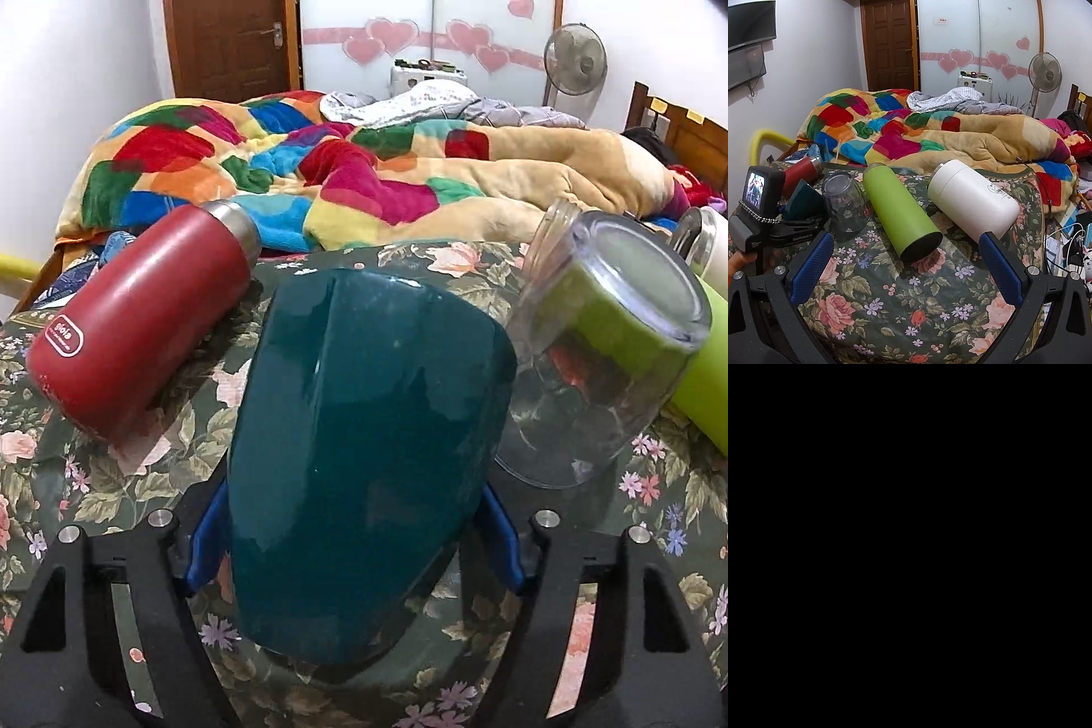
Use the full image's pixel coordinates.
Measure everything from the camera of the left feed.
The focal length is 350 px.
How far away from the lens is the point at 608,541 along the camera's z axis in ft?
0.21

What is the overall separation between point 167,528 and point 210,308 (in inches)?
3.93

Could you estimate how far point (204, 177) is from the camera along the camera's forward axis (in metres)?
0.40

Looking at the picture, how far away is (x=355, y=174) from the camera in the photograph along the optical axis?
15.17 inches

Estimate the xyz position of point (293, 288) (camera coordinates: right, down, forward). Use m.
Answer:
(-0.016, -0.017, 0.074)

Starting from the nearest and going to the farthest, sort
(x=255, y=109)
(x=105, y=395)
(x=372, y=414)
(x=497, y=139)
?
(x=372, y=414), (x=105, y=395), (x=497, y=139), (x=255, y=109)

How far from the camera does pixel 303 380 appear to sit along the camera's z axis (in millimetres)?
67

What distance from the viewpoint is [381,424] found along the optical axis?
6.5cm

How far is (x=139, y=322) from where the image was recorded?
11.1 centimetres

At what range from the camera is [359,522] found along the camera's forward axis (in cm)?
6.5

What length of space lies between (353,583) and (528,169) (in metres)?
0.58

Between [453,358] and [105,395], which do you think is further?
[105,395]

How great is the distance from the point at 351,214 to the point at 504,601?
0.36 metres

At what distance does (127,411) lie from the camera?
0.374 feet

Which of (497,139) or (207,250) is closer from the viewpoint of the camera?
(207,250)

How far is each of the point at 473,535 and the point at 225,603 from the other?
0.09 m

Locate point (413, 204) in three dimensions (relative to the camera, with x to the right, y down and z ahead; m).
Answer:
(0.063, -0.201, 0.401)
